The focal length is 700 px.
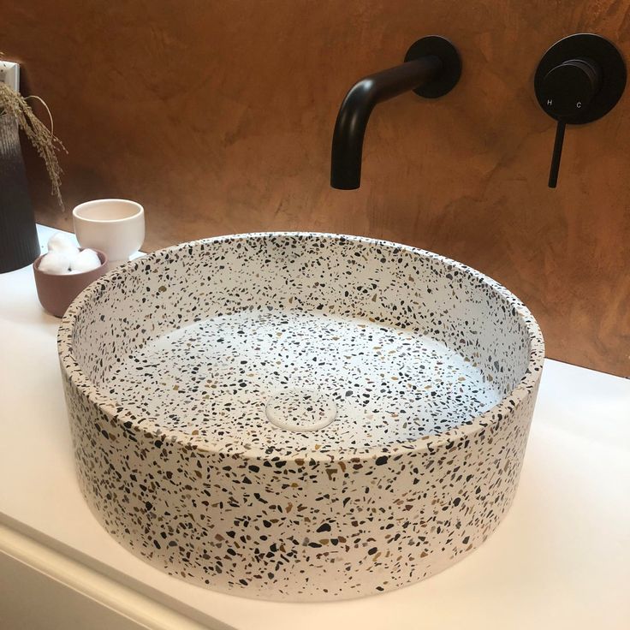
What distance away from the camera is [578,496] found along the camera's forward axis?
0.72 meters

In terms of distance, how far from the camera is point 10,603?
0.71 m

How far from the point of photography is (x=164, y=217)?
117 centimetres

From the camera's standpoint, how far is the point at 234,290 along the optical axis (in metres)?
0.96

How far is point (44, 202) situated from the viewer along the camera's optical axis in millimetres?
1288

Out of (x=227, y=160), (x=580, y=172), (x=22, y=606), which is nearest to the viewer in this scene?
(x=22, y=606)

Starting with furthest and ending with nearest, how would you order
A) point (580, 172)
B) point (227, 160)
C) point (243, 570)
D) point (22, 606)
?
point (227, 160) > point (580, 172) > point (22, 606) > point (243, 570)

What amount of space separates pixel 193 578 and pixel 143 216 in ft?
2.03

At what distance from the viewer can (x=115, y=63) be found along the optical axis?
109cm

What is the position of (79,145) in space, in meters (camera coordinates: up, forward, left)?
(0.29, 1.19, 0.40)

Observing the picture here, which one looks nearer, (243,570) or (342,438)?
(243,570)

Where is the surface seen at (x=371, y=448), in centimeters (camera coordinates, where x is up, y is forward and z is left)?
(-10, 53, -4)

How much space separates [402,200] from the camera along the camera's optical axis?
3.14ft

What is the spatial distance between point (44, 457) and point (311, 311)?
0.39 metres

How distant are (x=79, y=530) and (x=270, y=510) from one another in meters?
0.23

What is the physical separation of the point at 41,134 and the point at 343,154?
2.11 feet

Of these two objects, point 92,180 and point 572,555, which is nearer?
point 572,555

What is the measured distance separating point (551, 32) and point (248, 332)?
1.67 feet

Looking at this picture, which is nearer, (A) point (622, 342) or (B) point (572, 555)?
(B) point (572, 555)

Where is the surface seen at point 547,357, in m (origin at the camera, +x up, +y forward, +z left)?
(-0.06, 0.95, -0.31)

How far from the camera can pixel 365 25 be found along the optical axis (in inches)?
34.9

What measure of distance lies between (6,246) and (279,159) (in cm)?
46

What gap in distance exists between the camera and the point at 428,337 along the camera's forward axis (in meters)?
0.91
